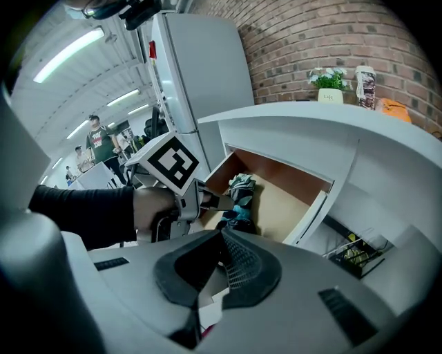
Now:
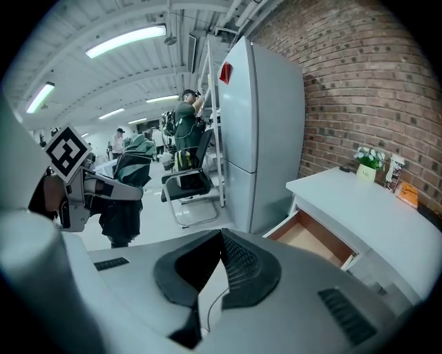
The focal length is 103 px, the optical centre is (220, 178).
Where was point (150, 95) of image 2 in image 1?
[111, 98]
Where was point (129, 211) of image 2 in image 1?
moved
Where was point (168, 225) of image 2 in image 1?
hidden
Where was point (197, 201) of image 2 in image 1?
hidden
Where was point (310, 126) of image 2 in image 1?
[257, 73]
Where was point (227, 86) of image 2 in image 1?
[158, 61]
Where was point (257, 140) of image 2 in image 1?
[187, 97]
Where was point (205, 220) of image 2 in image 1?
hidden
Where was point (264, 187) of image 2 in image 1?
[216, 146]
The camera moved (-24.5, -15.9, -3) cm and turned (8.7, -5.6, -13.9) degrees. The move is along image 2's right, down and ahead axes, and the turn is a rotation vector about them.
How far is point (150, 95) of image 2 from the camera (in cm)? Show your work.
Match in image 1: (111, 98)
Lens distortion: too large to triangulate
Depth ≈ 286.1 cm
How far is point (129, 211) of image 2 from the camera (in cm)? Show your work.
Match in image 1: it moved, so can't triangulate
Depth ≈ 14.8 cm
